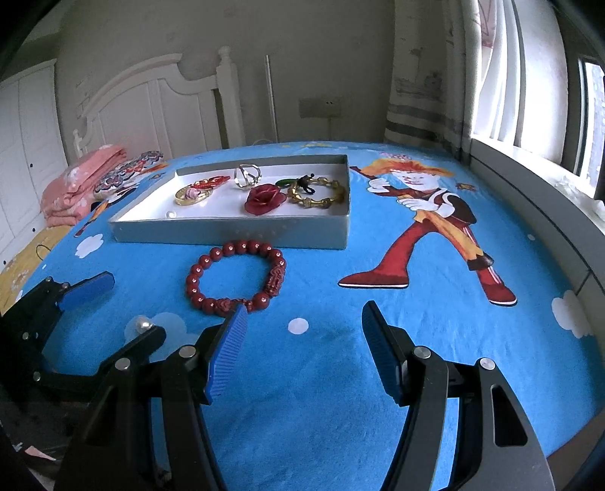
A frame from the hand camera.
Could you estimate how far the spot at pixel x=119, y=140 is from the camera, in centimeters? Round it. It's roughly 100 cm from the lens.
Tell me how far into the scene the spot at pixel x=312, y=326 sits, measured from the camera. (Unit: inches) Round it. The spot at pixel x=312, y=326 sits about 5 in away.
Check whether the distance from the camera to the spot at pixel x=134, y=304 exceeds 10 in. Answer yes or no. no
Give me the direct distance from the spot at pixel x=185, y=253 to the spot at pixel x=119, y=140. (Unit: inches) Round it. Around 58 in.
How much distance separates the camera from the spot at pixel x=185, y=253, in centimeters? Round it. Its depth is about 21 cm.
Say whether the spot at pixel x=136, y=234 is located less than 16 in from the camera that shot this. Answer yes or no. yes
